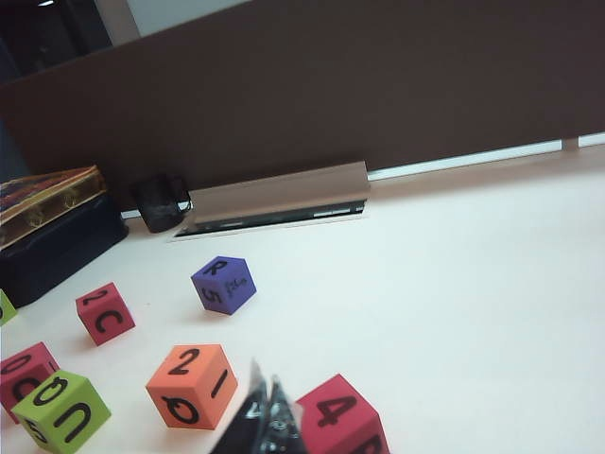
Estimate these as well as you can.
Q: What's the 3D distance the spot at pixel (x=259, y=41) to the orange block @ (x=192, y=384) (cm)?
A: 57.2 centimeters
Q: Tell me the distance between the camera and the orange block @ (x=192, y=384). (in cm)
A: 35.8 centimeters
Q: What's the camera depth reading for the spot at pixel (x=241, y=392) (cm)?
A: 40.7 centimeters
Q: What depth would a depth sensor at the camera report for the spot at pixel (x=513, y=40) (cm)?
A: 62.9 centimeters
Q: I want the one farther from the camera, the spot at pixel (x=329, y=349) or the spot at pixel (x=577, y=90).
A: The spot at pixel (x=577, y=90)
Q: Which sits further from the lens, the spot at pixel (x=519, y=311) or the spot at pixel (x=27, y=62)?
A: The spot at pixel (x=27, y=62)
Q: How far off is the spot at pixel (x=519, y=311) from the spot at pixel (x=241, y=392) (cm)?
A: 27.0 centimeters
